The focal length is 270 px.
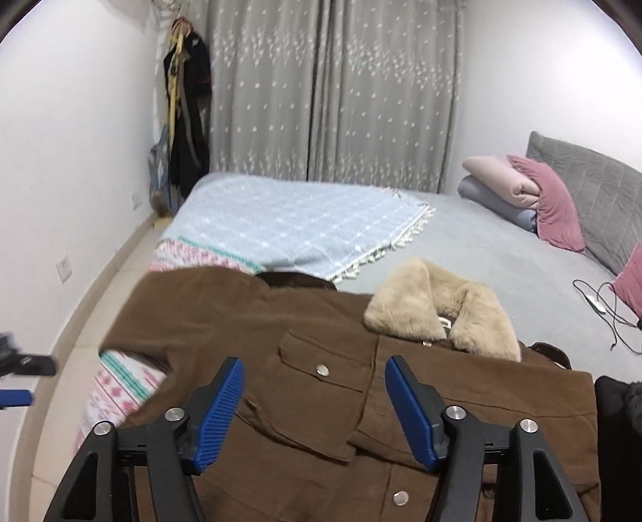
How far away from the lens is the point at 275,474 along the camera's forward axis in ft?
0.504

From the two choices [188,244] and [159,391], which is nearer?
[159,391]

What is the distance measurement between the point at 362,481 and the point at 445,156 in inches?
105.69

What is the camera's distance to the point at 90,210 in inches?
37.21

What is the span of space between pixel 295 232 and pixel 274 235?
0.188 feet

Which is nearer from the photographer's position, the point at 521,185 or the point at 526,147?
the point at 521,185

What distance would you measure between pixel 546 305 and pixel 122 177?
2.024 m

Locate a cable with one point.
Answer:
(610, 311)

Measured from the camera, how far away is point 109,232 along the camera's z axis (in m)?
1.159

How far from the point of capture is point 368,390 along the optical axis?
248 millimetres

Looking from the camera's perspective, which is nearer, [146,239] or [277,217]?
[277,217]

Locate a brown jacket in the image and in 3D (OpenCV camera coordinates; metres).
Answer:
[314, 403], at (-0.005, 0.135, 0.233)

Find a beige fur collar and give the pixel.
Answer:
[441,303]

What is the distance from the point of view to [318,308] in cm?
37.2

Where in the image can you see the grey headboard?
[597, 189]

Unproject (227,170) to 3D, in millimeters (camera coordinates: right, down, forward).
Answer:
(-704, -707, 1905)

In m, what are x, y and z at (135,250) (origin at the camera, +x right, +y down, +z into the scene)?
(-1.165, -0.097, 1.408)

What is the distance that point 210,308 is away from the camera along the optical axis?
1.035 feet

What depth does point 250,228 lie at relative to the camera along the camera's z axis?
2.141ft

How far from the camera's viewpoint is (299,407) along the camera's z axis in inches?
8.87

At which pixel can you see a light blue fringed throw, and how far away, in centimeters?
(297, 220), 73.1 centimeters

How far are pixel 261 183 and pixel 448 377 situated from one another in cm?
103.8
